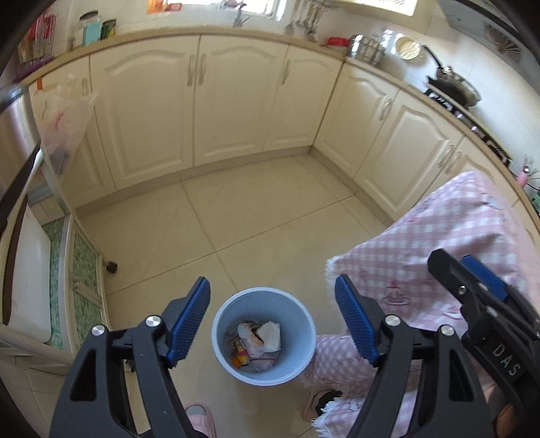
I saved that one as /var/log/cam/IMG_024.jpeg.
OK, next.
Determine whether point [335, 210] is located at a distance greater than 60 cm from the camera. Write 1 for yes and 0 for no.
1

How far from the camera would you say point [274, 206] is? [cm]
106.0 cm

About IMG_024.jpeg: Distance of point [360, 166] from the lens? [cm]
116.5 cm

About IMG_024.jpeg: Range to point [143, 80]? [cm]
51.8 cm

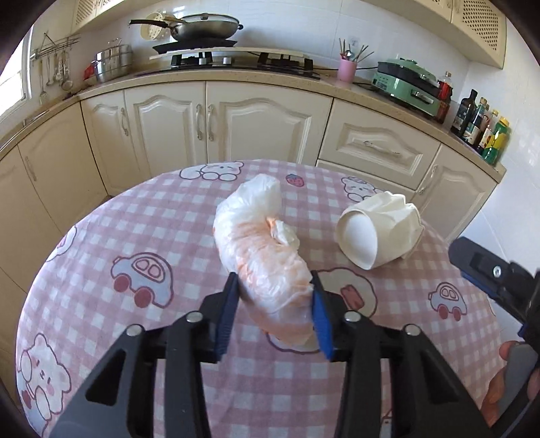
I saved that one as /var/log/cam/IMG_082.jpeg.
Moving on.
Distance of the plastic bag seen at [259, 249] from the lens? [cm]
12.3 cm

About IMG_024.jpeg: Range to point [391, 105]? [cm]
82.8 cm

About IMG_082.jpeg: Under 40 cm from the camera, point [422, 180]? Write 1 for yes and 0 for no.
0

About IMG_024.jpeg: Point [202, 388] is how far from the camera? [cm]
49.1 cm

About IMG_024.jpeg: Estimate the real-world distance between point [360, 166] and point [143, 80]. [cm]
122.2 cm

